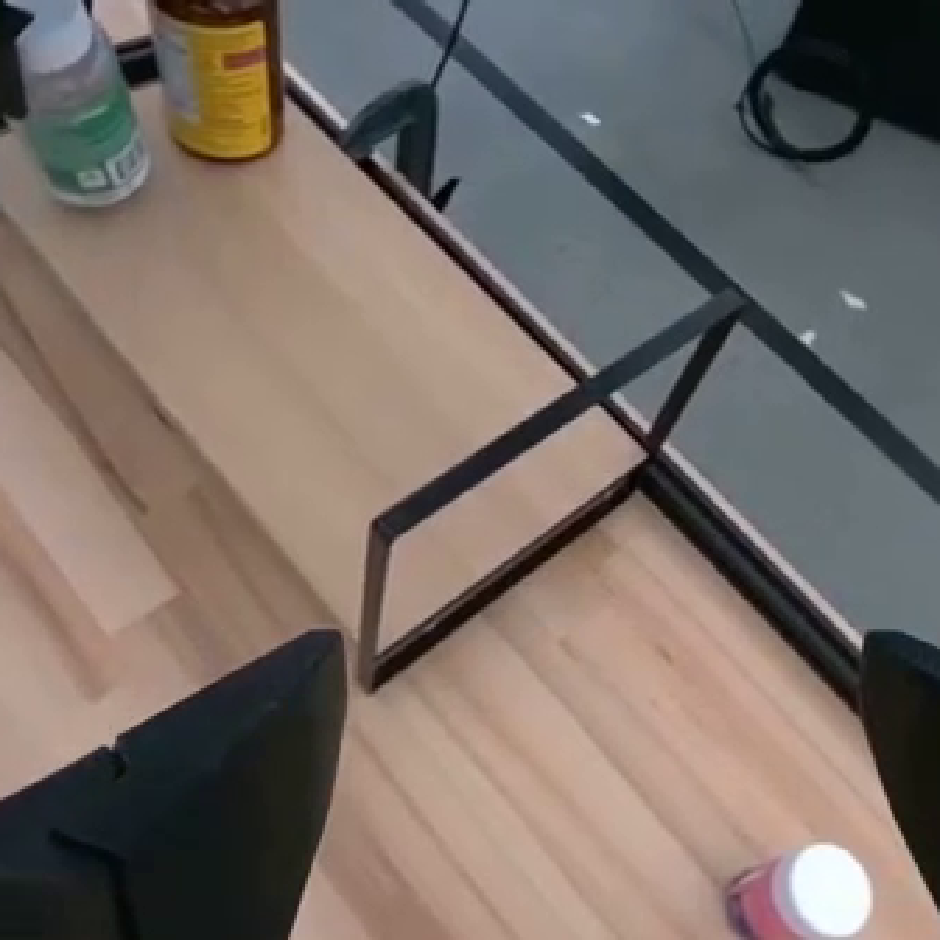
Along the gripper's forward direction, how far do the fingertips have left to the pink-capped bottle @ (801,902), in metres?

0.205 metres

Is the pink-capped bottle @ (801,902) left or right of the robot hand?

Right

